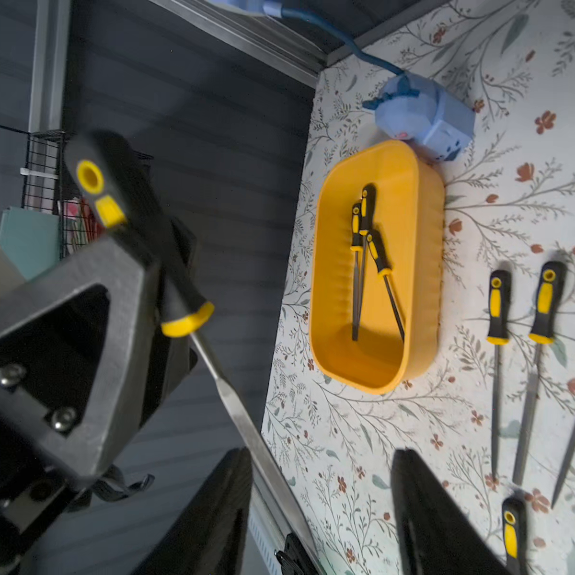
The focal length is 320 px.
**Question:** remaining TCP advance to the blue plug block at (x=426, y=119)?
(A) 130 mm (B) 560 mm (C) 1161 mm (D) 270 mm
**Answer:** D

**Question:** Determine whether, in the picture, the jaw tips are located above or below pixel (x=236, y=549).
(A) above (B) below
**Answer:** A

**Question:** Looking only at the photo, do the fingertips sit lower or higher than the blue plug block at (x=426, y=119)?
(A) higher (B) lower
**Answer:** B

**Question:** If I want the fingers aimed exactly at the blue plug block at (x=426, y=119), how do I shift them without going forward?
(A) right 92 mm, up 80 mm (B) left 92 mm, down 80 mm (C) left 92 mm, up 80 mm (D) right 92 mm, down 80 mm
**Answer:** A

